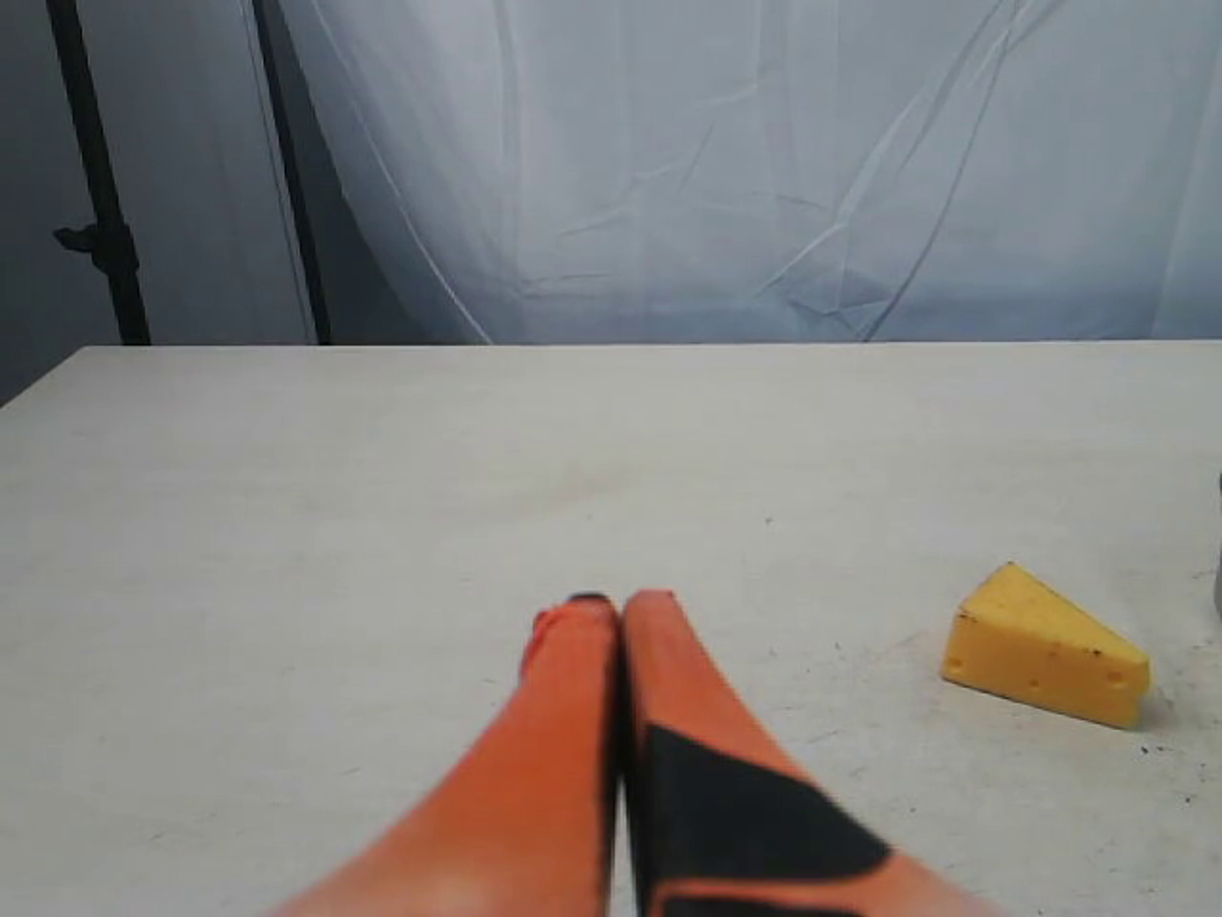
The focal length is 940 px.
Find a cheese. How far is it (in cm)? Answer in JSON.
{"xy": [1045, 648], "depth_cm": 35.6}
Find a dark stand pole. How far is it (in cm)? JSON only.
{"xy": [96, 191], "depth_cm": 71.2}
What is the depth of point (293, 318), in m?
0.861
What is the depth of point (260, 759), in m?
0.347
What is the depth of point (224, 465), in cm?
53.3
